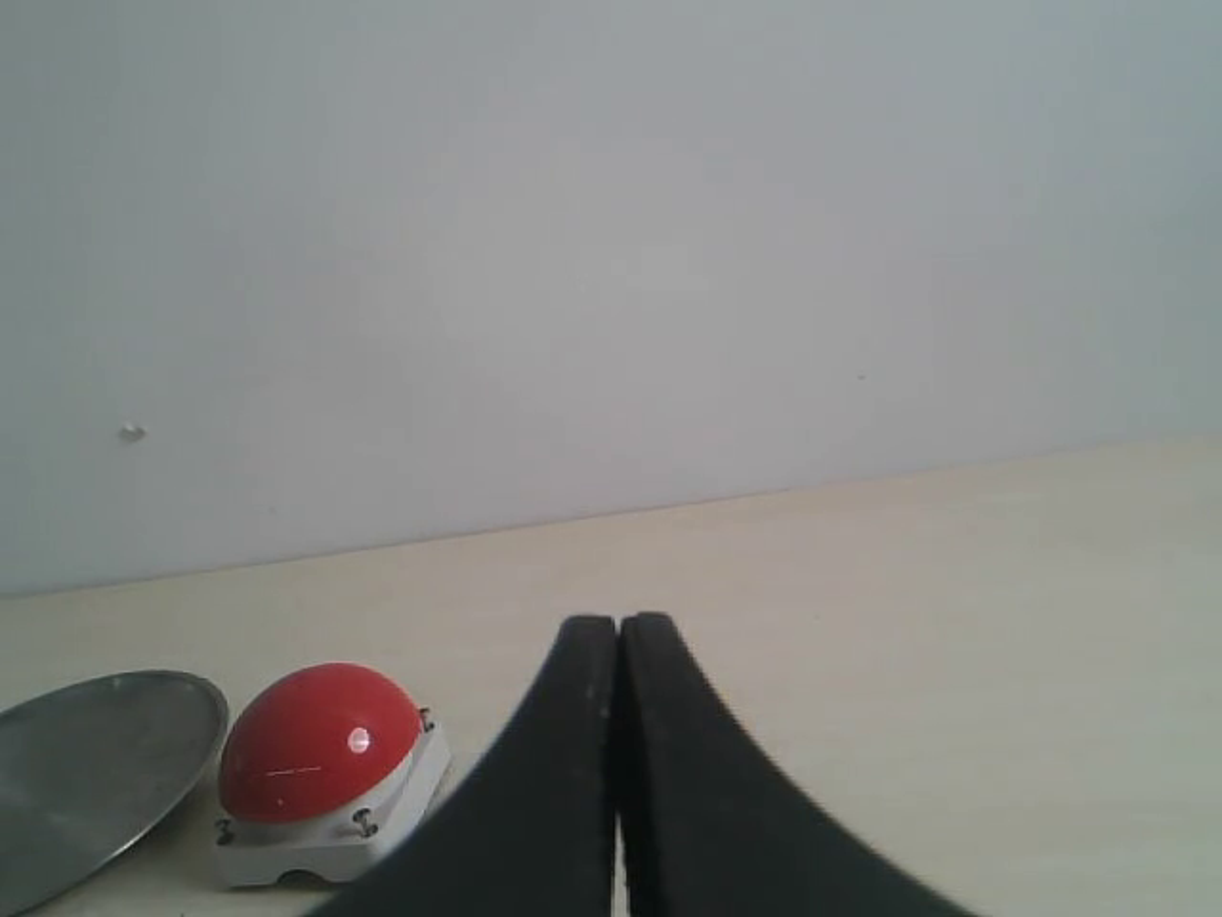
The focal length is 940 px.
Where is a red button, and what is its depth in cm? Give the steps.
Position in the image: (319, 742)
Edge pixels: (218, 775), (443, 775)
Size in the image = 443 - 218 = 225 px
Actual size ≈ 9.8 cm
Depth = focal length * actual size / size in the image = 940 * 9.8 / 225 = 40.9 cm
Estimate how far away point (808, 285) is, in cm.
62.4
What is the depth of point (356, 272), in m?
0.644
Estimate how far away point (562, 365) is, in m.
0.661
